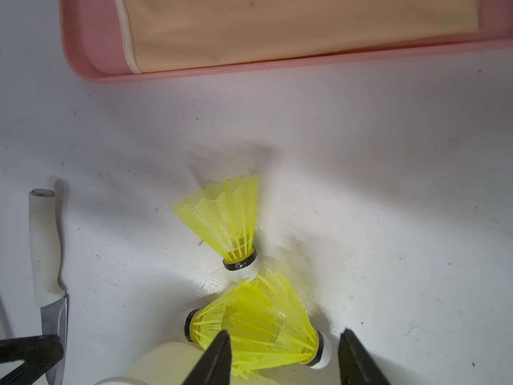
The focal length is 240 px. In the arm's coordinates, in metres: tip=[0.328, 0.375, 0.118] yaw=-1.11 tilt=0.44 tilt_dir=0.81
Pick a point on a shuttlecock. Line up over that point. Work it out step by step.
Shuttlecock: pixel (217, 212)
Going straight down, the gripper lands at: (301, 268)
Offset right in the picture ~ -0.053 m
Offset up in the picture ~ 0.045 m
Picture right, in the arm's axes = (cos(yaw), sin(yaw)) = (cos(-1.11), sin(-1.11)) = (0.445, -0.896)
Picture up, in the arm's axes = (-sin(yaw), cos(yaw)) = (0.896, 0.445)
Move = offset right * picture right + offset up * picture up = -0.053 * (0.445, -0.896) + 0.045 * (0.896, 0.445) = (0.017, 0.068) m
Goal = tip + move = (0.328, 0.375) + (0.017, 0.068) = (0.345, 0.443) m
Distance to move = sqrt(0.017**2 + 0.068**2) = 0.070 m
Lined up already (within 0.02 m)? 0.070 >= 0.02, so no
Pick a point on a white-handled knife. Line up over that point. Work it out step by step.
White-handled knife: pixel (44, 239)
Going straight down, the gripper lands at: (301, 268)
Offset right in the picture ~ -0.243 m
Offset up in the picture ~ 0.017 m
Picture right, in the arm's axes = (cos(yaw), sin(yaw)) = (cos(-1.11), sin(-1.11)) = (0.445, -0.896)
Picture up, in the arm's axes = (-sin(yaw), cos(yaw)) = (0.896, 0.445)
Move = offset right * picture right + offset up * picture up = -0.243 * (0.445, -0.896) + 0.017 * (0.896, 0.445) = (-0.093, 0.225) m
Goal = tip + move = (0.328, 0.375) + (-0.093, 0.225) = (0.235, 0.600) m
Distance to move = sqrt((-0.093)**2 + 0.225**2) = 0.243 m
Lined up already (within 0.02 m)? 0.243 >= 0.02, so no
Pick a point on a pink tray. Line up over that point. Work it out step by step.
Pink tray: pixel (89, 18)
Going straight down, the gripper lands at: (301, 268)
Offset right in the picture ~ -0.187 m
Offset up in the picture ~ 0.201 m
Picture right, in the arm's axes = (cos(yaw), sin(yaw)) = (cos(-1.11), sin(-1.11)) = (0.445, -0.896)
Picture up, in the arm's axes = (-sin(yaw), cos(yaw)) = (0.896, 0.445)
Move = offset right * picture right + offset up * picture up = -0.187 * (0.445, -0.896) + 0.201 * (0.896, 0.445) = (0.097, 0.257) m
Goal = tip + move = (0.328, 0.375) + (0.097, 0.257) = (0.425, 0.632) m
Distance to move = sqrt(0.097**2 + 0.257**2) = 0.275 m
Lined up already (within 0.02 m)? 0.275 >= 0.02, so no
